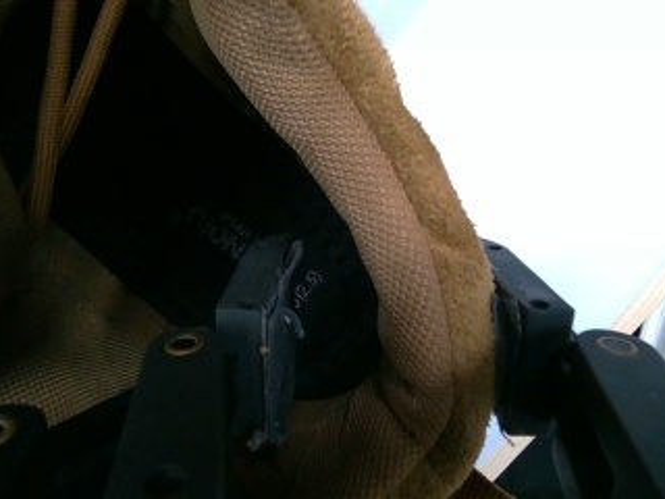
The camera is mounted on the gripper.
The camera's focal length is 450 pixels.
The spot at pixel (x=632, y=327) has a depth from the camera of 21.9 centimetres.
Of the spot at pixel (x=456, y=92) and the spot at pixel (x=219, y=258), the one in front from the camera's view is the spot at pixel (x=219, y=258).
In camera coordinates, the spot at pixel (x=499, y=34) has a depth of 19.8 centimetres.
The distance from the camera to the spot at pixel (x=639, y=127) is 20.6 centimetres.
